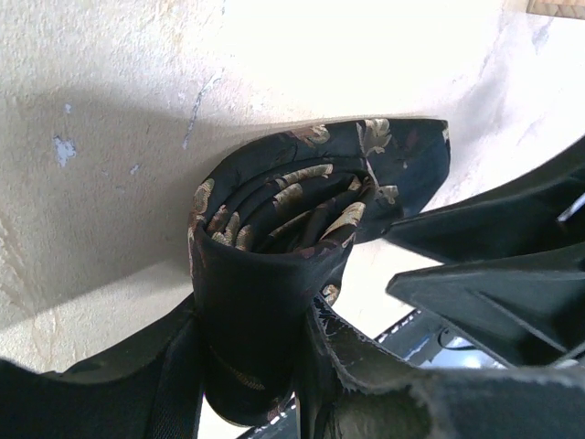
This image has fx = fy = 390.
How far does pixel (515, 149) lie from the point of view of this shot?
37.9 cm.

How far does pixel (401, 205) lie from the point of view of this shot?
24.0 cm.

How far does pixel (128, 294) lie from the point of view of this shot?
15.2 cm.

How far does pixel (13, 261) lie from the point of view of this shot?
11.7 cm.

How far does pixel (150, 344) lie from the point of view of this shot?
8.6 cm.

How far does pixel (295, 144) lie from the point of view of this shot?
16.7 cm.

